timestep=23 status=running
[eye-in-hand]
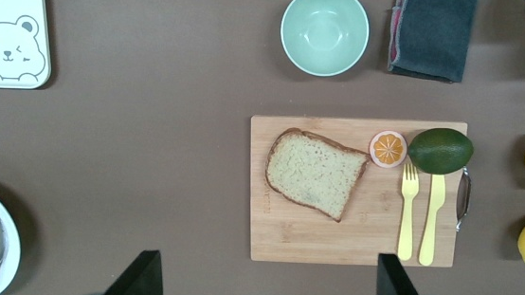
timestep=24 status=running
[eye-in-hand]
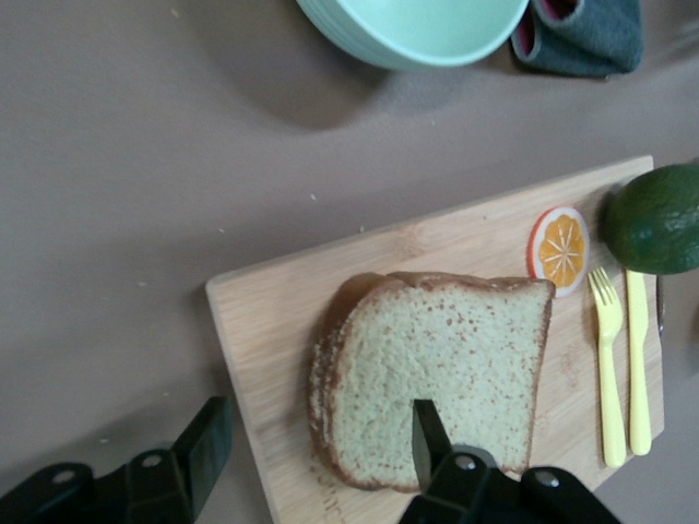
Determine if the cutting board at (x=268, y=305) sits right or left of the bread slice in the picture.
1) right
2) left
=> 2) left
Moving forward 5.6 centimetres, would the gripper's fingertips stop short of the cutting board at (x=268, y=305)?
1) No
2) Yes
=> 1) No
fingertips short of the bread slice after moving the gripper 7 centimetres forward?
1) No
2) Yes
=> 1) No
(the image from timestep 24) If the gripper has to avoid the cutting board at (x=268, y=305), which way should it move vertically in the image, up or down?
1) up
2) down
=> 2) down
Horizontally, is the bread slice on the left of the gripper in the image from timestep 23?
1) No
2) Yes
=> 1) No
